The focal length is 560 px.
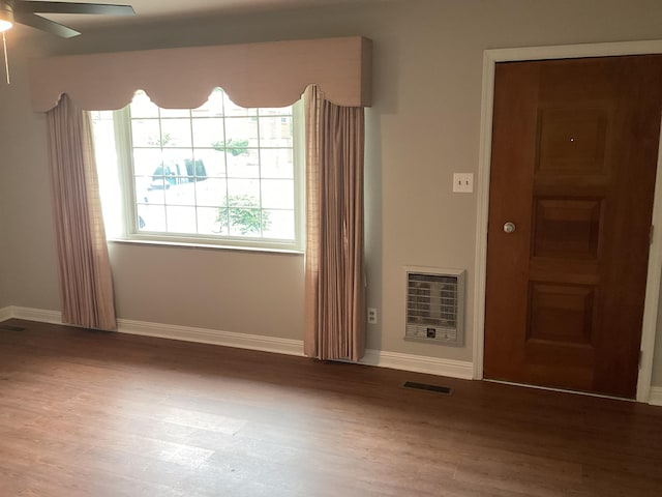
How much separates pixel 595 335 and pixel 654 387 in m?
0.42

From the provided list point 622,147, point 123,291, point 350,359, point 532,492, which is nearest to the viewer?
point 532,492

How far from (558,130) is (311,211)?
1542mm

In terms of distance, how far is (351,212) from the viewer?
3.52 meters

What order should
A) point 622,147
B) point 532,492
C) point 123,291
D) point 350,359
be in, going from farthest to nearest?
point 123,291
point 350,359
point 622,147
point 532,492

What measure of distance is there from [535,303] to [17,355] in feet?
11.7

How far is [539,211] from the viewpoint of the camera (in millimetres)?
3238

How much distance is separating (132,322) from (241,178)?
1491 mm

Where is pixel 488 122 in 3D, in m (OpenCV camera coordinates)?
(0.92, -0.73, 3.25)

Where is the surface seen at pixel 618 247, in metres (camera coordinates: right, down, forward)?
(1.60, 0.00, 3.12)

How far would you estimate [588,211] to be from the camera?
3141 millimetres

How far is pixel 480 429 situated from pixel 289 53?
2.44 meters

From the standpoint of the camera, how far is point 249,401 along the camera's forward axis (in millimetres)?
3252

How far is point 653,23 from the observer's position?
9.43ft

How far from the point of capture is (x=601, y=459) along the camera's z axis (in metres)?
2.64

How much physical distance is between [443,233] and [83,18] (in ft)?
9.14

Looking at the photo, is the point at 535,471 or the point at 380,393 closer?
the point at 535,471

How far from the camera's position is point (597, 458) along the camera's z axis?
2646 millimetres

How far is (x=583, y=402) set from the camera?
10.5ft

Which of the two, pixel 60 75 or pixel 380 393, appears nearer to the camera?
pixel 380 393

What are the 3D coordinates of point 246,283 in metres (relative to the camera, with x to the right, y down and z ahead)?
(-0.61, 0.25, 4.02)

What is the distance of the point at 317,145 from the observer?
139 inches

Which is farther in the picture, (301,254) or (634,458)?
(301,254)
